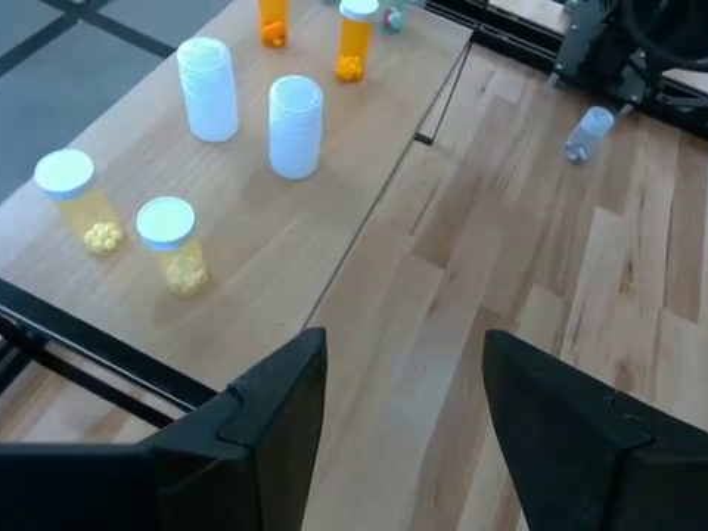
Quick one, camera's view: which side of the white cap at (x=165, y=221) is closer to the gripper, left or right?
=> right
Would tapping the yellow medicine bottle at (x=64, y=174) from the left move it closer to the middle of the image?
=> yes
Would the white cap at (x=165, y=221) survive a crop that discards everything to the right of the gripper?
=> yes
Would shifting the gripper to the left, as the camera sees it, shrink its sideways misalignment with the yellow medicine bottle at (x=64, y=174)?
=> yes
